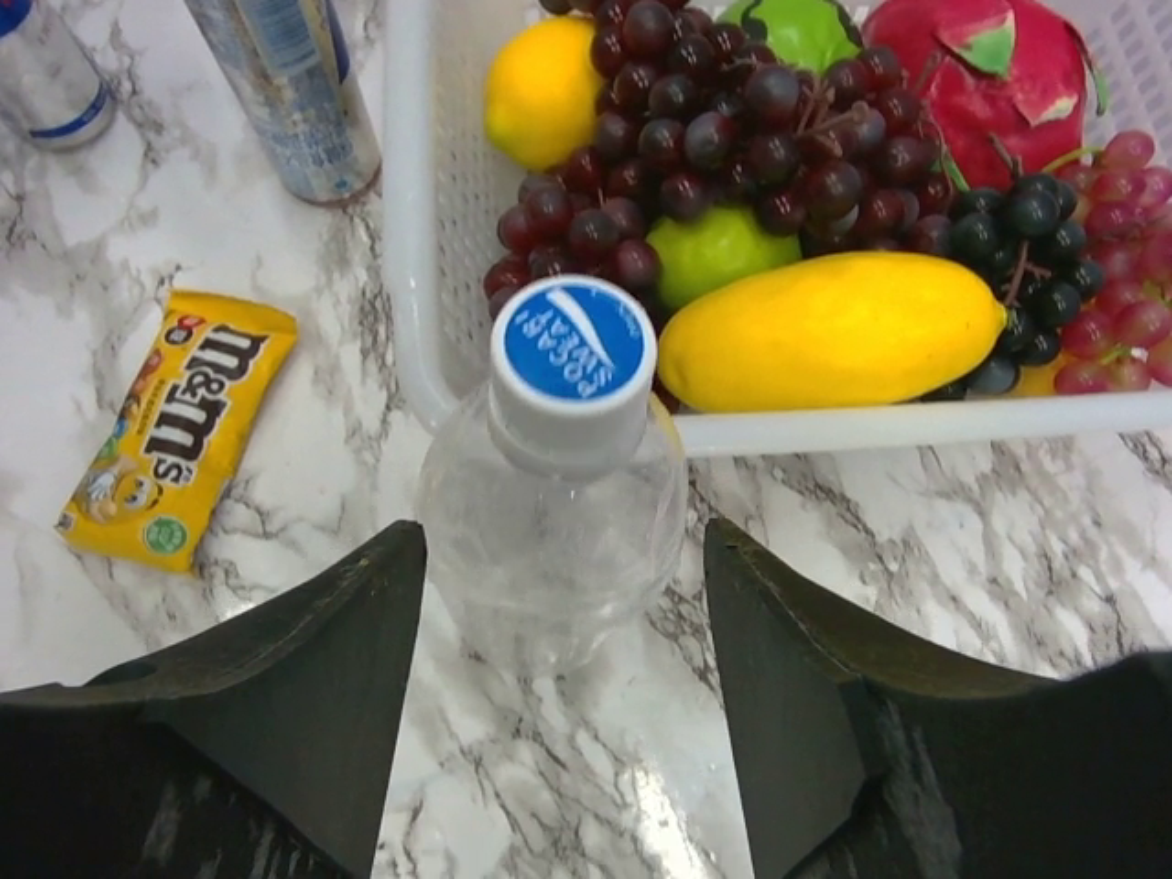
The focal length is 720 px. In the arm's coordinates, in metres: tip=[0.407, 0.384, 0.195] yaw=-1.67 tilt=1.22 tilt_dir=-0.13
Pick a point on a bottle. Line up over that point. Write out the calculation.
Bottle: pixel (552, 502)
Where the gripper would land: (561, 538)
Error right in the picture ≈ -0.002 m
Error up in the picture ≈ 0.006 m
Picture right, in the arm's axes = (cos(yaw), sin(yaw)) = (cos(-1.67), sin(-1.67)) = (-0.099, -0.995)
Picture up, in the arm's axes = (-sin(yaw), cos(yaw)) = (0.995, -0.099)
Move = error right × picture right + error up × picture up = -0.002 × (-0.099, -0.995) + 0.006 × (0.995, -0.099) = (0.006, 0.001) m
New position = tip + move = (0.407, 0.384) + (0.006, 0.001) = (0.413, 0.385) m
Distance to move = √(0.006² + 0.001²) = 0.006 m
Lined up before the move (within 0.02 m)? 0.006 < 0.02, so yes
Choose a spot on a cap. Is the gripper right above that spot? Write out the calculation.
Cap: pixel (572, 337)
Where the gripper would land: (561, 538)
Error right in the picture ≈ 0.000 m
Error up in the picture ≈ 0.027 m
Picture right, in the arm's axes = (cos(yaw), sin(yaw)) = (cos(-1.67), sin(-1.67)) = (-0.099, -0.995)
Picture up, in the arm's axes = (-sin(yaw), cos(yaw)) = (0.995, -0.099)
Move = error right × picture right + error up × picture up = 0.000 × (-0.099, -0.995) + 0.027 × (0.995, -0.099) = (0.027, -0.003) m
New position = tip + move = (0.407, 0.384) + (0.027, -0.003) = (0.434, 0.381) m
Distance to move = √(0.027² + (-0.003)²) = 0.027 m
Lined up (within 0.02 m)? 0.027 ≥ 0.02, so no
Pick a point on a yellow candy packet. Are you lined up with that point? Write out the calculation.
Yellow candy packet: pixel (143, 502)
Where the gripper would land: (561, 538)
Error right in the picture ≈ -0.165 m
Error up in the picture ≈ 0.045 m
Picture right, in the arm's axes = (cos(yaw), sin(yaw)) = (cos(-1.67), sin(-1.67)) = (-0.099, -0.995)
Picture up, in the arm's axes = (-sin(yaw), cos(yaw)) = (0.995, -0.099)
Move = error right × picture right + error up × picture up = -0.165 × (-0.099, -0.995) + 0.045 × (0.995, -0.099) = (0.061, 0.160) m
New position = tip + move = (0.407, 0.384) + (0.061, 0.160) = (0.468, 0.544) m
Distance to move = √(0.061² + 0.160²) = 0.171 m
Lined up (within 0.02 m)? 0.171 ≥ 0.02, so no
